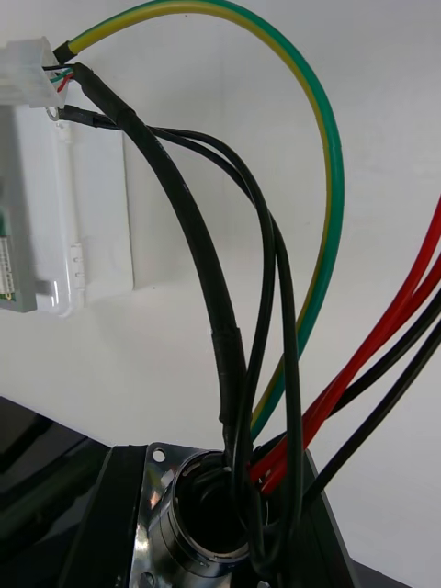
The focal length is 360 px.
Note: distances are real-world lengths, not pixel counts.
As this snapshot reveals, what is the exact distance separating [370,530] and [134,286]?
0.358m

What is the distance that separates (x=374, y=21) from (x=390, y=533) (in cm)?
44.0

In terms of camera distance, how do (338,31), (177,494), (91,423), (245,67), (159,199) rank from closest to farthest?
(177,494)
(338,31)
(245,67)
(159,199)
(91,423)

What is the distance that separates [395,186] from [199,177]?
18.7cm

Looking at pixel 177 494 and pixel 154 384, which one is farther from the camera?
pixel 154 384

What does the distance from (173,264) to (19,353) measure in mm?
372

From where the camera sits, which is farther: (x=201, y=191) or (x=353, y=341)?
(x=201, y=191)

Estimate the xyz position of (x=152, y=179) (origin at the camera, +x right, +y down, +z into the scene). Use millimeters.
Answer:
(-73, -128, 406)

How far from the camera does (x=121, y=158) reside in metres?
0.421

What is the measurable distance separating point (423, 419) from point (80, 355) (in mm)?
434

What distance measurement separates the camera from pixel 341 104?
0.297 metres

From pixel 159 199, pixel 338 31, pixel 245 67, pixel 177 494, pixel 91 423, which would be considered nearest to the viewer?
pixel 177 494

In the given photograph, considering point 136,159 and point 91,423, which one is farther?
point 91,423

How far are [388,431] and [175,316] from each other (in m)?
0.244

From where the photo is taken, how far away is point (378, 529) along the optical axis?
33.7cm

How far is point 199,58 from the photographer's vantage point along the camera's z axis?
35.6cm

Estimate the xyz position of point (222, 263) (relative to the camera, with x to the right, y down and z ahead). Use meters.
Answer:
(0.006, -0.031, 0.378)

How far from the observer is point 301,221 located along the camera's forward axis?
1.082 feet

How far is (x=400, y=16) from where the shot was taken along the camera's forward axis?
268 millimetres

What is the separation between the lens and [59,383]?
561 mm

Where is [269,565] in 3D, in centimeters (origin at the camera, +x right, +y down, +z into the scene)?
(1.1, 5.8, 7.6)

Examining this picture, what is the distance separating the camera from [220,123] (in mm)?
355

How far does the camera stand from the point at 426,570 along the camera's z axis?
1.048ft
